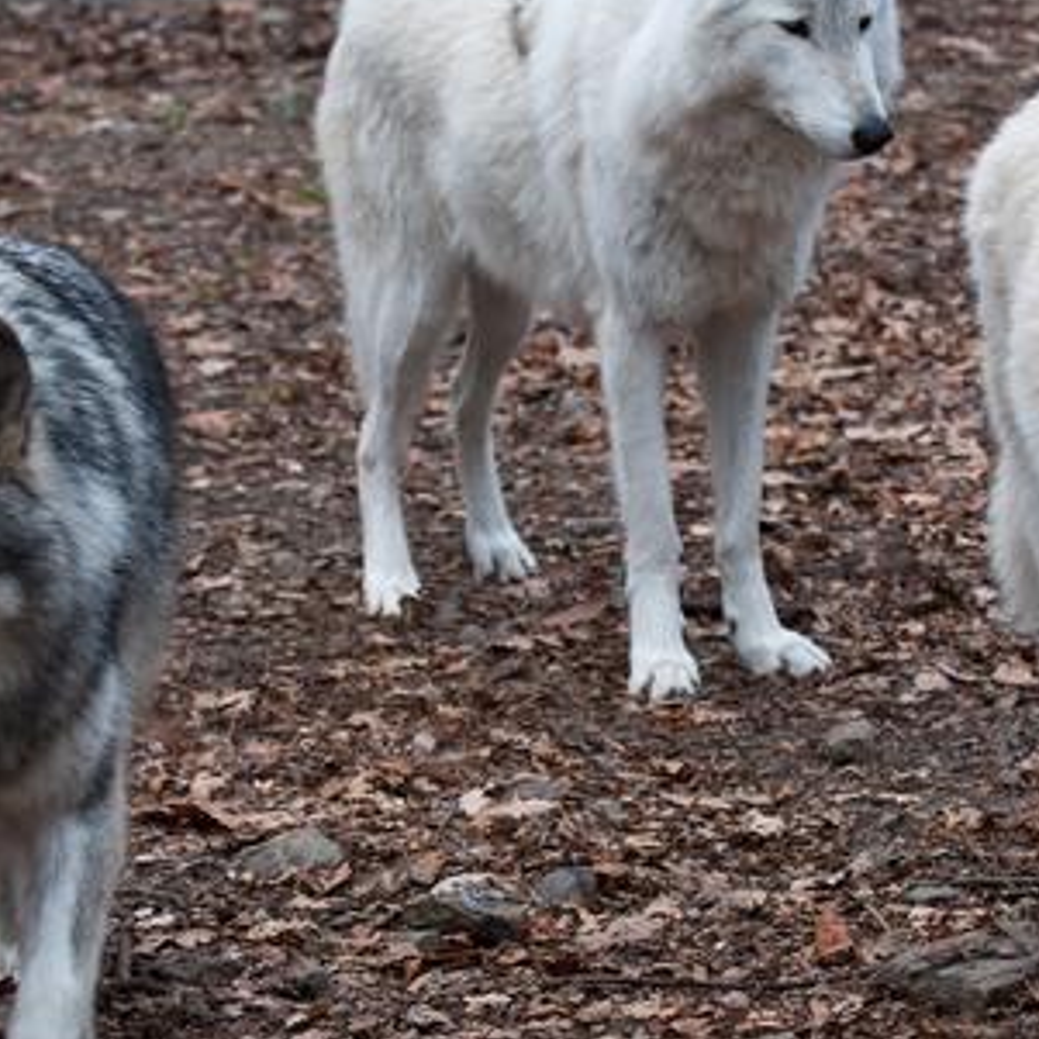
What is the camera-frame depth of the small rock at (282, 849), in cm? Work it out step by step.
Edges: (234, 863), (338, 843)
Real size across the view ~ 22.0 cm
Size in pixels = sqrt((338 - 234)**2 + (863 - 843)**2) = 106 px
Focal length ~ 2950 px
Distance = focal length * real size / size in pixels = 2950 * 22.0 / 106 = 612.3 cm
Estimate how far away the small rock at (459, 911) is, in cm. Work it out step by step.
Edges: (408, 905), (527, 927)
Real size across the view ~ 23.0 cm
Size in pixels = sqrt((527 - 408)**2 + (927 - 905)**2) = 121 px
Distance = focal length * real size / size in pixels = 2950 * 23.0 / 121 = 560.7 cm
